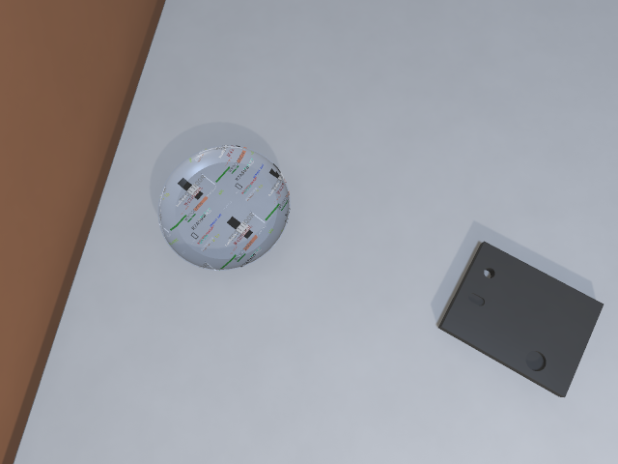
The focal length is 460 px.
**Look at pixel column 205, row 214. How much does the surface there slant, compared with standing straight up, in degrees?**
90°.

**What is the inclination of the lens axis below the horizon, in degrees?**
73°.

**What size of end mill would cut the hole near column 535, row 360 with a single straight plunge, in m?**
0.02 m.

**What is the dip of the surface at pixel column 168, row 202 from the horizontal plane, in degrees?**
35°.

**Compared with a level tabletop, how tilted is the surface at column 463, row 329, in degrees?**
0°.

